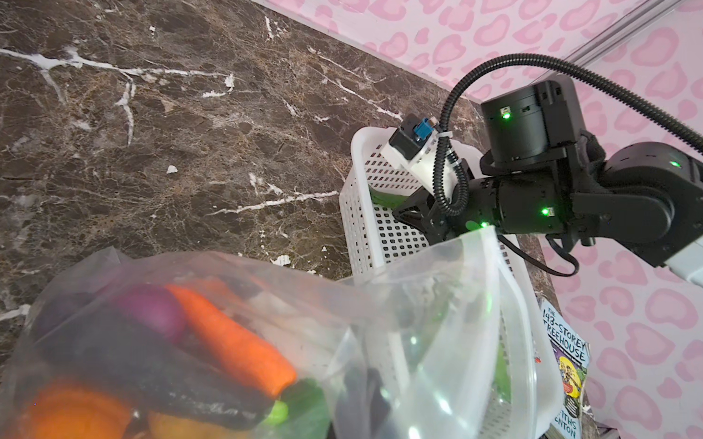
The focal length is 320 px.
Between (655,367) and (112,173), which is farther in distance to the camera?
(655,367)

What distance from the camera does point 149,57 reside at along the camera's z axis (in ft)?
1.194

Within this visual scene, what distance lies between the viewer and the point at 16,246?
25.9cm

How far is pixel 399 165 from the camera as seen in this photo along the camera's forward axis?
0.324m

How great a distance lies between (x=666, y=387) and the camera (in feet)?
1.940

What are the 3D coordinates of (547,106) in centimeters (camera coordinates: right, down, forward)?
(15.8, -8.5, 24.5)

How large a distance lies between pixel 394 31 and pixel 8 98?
1.826ft

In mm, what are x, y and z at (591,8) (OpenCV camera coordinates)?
(483, -397, 603)

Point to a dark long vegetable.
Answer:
(155, 365)

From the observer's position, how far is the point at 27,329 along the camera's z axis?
0.796ft

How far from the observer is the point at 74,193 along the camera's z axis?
289mm

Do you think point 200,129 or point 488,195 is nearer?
point 488,195

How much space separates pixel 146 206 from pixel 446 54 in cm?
63.0

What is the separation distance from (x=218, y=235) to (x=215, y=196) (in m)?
0.042

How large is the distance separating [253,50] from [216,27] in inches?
2.06

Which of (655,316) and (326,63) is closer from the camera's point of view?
(326,63)

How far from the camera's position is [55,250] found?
271 millimetres

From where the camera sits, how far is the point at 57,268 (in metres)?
0.268
